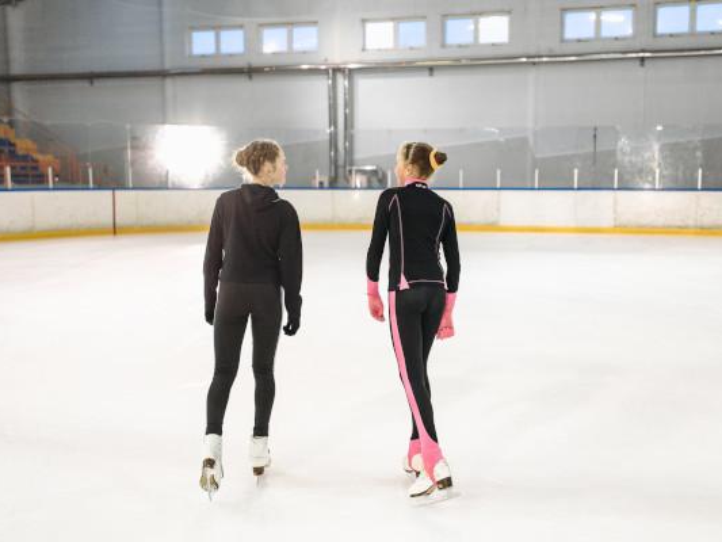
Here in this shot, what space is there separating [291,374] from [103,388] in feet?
3.39

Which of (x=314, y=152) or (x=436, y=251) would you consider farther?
(x=314, y=152)

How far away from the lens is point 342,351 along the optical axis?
4.99 metres

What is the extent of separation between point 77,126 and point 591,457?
1421 cm

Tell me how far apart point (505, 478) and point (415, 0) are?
1797 centimetres

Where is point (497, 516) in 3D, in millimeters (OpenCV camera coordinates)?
(461, 829, 2549)

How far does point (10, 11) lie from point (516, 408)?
881 inches

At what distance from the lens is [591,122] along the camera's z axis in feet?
59.7

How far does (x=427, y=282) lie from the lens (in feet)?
8.91

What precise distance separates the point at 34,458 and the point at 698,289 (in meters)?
6.57

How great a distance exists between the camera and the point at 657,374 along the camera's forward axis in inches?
172

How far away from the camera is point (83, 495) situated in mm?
2755

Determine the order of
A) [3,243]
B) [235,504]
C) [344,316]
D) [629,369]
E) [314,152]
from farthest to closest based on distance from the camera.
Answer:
[314,152] → [3,243] → [344,316] → [629,369] → [235,504]

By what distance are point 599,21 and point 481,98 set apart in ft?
10.8

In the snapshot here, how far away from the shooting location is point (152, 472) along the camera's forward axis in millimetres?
2970

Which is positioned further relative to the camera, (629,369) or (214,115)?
(214,115)

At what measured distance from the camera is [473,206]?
51.3 ft

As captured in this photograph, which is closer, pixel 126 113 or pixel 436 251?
pixel 436 251

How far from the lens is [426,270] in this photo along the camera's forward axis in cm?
272

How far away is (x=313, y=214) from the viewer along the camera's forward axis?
1606cm

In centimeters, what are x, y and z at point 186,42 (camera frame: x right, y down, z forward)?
(-473, -618, 2066)

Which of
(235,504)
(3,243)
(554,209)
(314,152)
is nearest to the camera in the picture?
(235,504)

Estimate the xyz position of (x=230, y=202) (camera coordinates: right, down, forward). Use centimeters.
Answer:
(-46, -24, 272)
